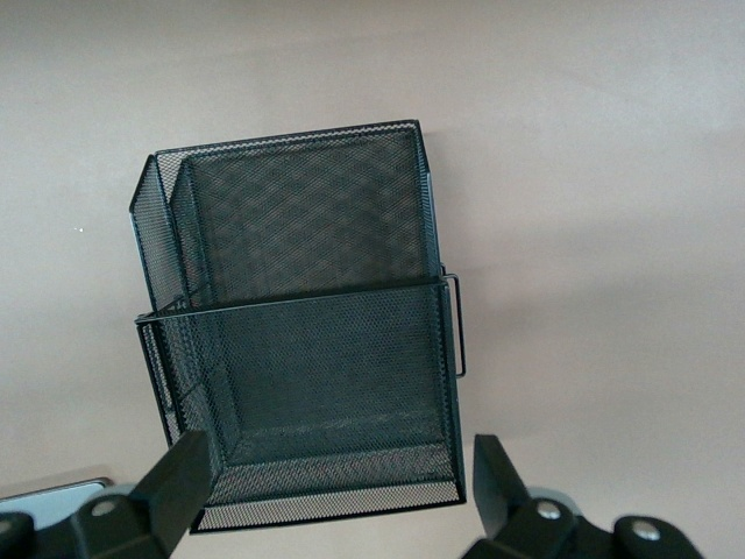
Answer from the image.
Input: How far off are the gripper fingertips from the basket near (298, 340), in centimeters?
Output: 35.8 cm
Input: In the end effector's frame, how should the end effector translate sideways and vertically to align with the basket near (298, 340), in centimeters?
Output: 7.3 cm to the left and 4.8 cm down
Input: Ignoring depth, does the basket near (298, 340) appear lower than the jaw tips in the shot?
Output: no
